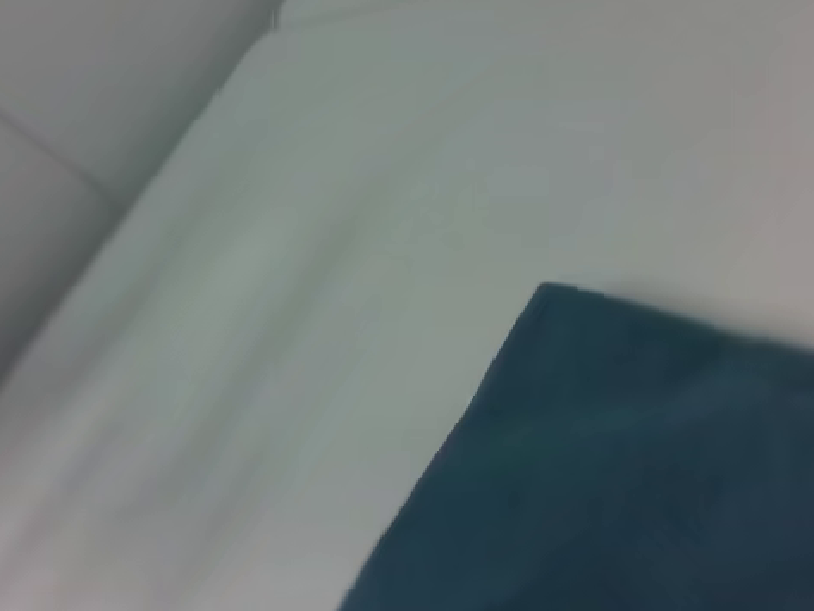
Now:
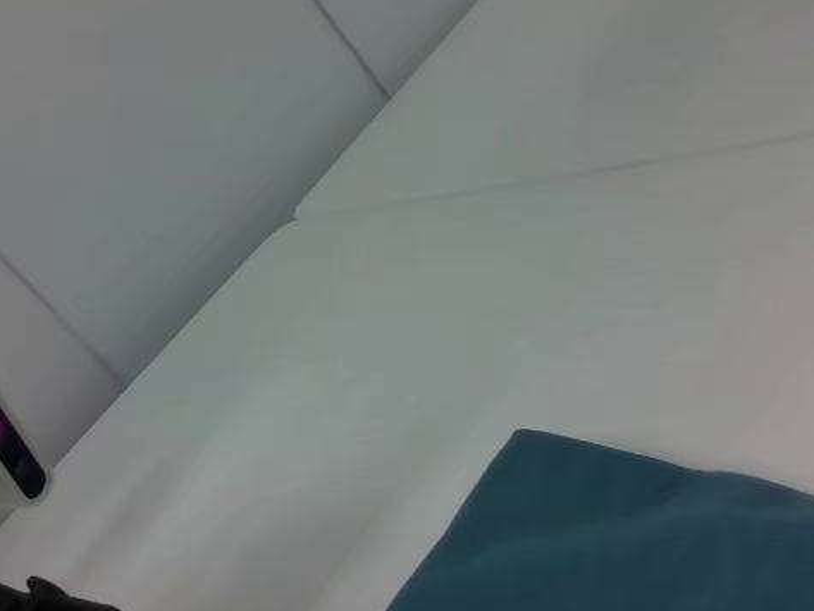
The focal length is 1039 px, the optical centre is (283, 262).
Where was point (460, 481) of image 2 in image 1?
[483, 338]
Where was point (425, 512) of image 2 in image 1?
[449, 371]
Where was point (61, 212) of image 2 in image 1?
[29, 36]
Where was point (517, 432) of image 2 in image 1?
[541, 287]
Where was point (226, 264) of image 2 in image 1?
[210, 75]
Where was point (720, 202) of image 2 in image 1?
[753, 14]
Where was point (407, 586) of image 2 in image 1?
[436, 452]
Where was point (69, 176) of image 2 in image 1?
out of view
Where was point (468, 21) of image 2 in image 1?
out of view
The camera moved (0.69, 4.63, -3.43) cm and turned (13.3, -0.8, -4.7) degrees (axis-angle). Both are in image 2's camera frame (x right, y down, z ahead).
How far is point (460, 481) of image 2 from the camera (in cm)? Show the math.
In image 1: (483, 338)
Lens distortion: small
Without the rotation = (483, 338) rotated by (-13.3, 0.8, 4.7) degrees = (491, 608)
Disparity in y = 608 − 481 = 127 px
Pixels from centre = 608 − 262 = 346 px
Depth = (focal length × move down − pixels from centre × move ahead) ÷ disparity = (1039 × 4.63 − 346 × (-3.43)) ÷ 127 = (4810.57 − (-1186.78)) ÷ 127 = 5997.35 ÷ 127 = 47.2 cm
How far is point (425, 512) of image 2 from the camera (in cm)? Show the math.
In image 1: (449, 371)
Lens distortion: small
Without the rotation = (449, 371) rotated by (-13.3, 0.8, 4.7) degrees = (453, 641)
Disparity in y = 641 − 512 = 129 px
Pixels from centre = 641 − 262 = 379 px
Depth = (focal length × move down − pixels from centre × move ahead) ÷ disparity = (1039 × 4.63 − 379 × (-3.43)) ÷ 129 = (4810.57 − (-1299.97)) ÷ 129 = 6110.54 ÷ 129 = 47.4 cm
